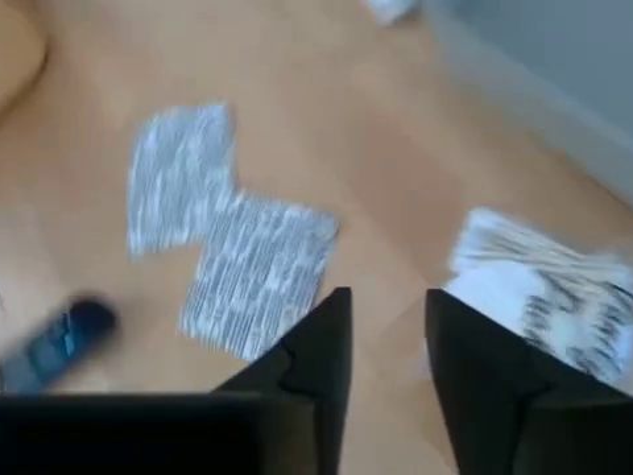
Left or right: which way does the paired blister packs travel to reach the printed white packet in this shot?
Right

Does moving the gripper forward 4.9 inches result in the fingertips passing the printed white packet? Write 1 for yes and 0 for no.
1

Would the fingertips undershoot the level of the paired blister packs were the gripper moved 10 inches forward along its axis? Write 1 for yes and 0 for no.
0

